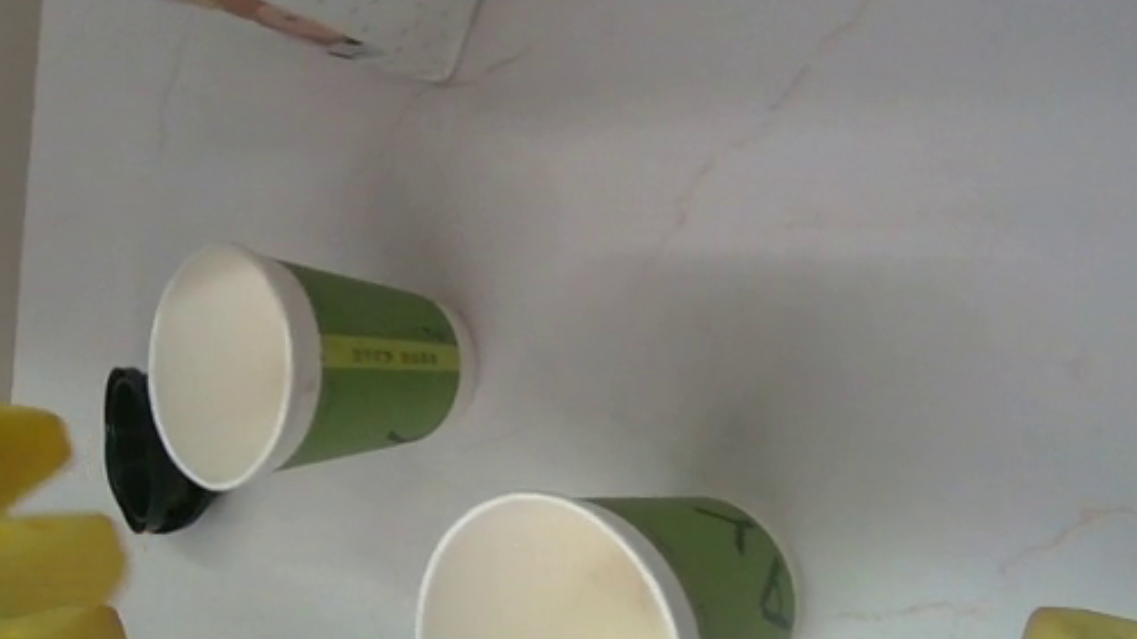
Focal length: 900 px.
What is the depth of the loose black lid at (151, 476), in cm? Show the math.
True size ≈ 8.5 cm
Edges: (105, 397), (182, 527)
Size in pixels = √((182 − 105)² + (527 − 397)²) = 151 px
Distance from the camera = focal length × true size / size in pixels = 900 × 8.5 / 151 = 50.7 cm
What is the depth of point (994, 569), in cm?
26.8
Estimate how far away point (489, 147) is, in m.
0.394
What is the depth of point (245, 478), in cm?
30.8
